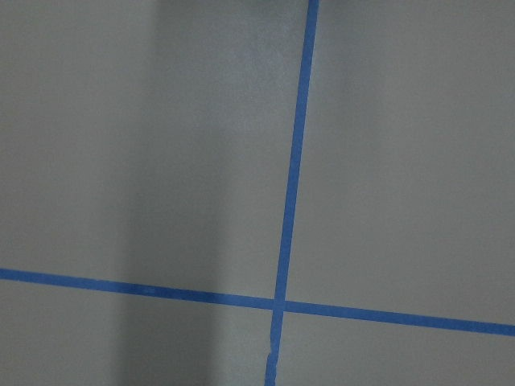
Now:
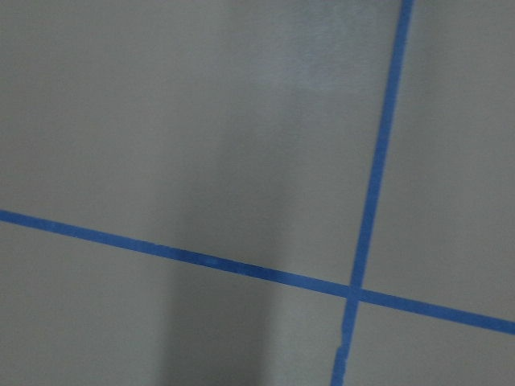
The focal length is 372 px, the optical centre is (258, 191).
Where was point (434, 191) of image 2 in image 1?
[340, 211]
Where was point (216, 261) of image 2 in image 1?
[154, 289]
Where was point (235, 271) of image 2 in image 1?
[173, 296]
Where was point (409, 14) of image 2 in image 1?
[309, 58]
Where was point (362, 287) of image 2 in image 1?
[285, 299]
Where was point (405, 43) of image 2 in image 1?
[308, 83]
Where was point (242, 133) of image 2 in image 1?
[170, 171]
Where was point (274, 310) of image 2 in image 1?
[211, 327]
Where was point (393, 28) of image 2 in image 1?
[297, 71]
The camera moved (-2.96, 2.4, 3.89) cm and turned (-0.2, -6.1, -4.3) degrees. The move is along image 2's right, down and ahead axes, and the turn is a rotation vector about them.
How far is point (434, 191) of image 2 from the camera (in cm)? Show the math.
Same point in image 1: (340, 211)
Lens distortion: small
With the camera's turn undone = (340, 211) rotated by (0.2, 6.1, 4.3) degrees = (381, 218)
Shift in x = 381 - 434 = -53 px
Pixels from centre = 381 - 258 = 123 px
Depth = (focal length * move right - pixels from centre * move ahead) / shift = (372 * (-2.96) - 123 * 3.89) / (-53) = (-1101.12 - 478.47) / (-53) = -1579.59 / (-53) = 29.8 cm
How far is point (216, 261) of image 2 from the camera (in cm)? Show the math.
Same point in image 1: (154, 289)
Lens distortion: small
With the camera's turn undone = (154, 289) rotated by (0.2, 6.1, 4.3) degrees = (189, 279)
Shift in x = 189 - 216 = -27 px
Pixels from centre = 189 - 258 = -69 px
Depth = (focal length * move right - pixels from centre * move ahead) / shift = (372 * (-2.96) - (-69) * 3.89) / (-27) = (-1101.12 - (-268.41)) / (-27) = -832.71 / (-27) = 30.8 cm
